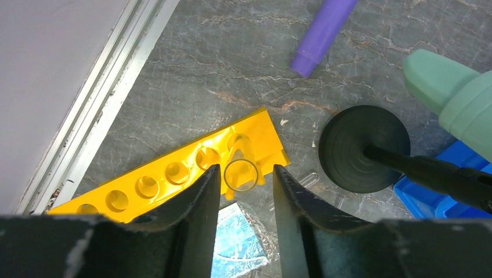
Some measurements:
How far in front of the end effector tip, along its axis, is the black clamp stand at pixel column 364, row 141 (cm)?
10.6 centimeters
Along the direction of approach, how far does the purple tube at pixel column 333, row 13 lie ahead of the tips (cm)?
19.9 centimeters
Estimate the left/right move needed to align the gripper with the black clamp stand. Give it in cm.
13.9 centimeters to the right
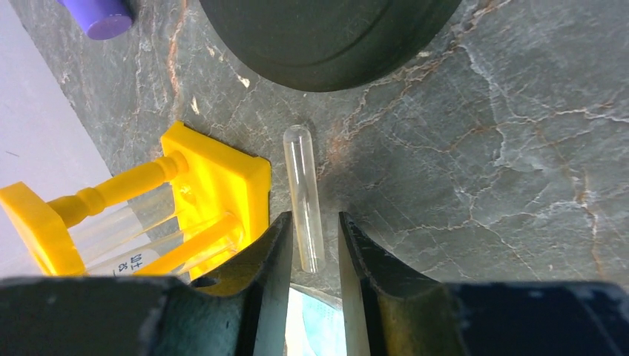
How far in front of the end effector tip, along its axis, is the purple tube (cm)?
9.1 centimeters
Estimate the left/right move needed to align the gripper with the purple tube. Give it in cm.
11.1 centimeters to the left
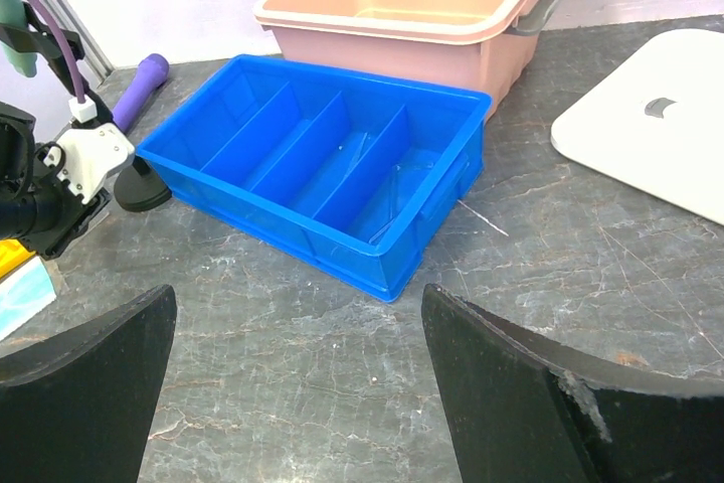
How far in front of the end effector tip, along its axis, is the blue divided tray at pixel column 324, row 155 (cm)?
32.4 centimeters
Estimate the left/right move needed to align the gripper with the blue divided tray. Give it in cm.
2.7 centimeters to the right
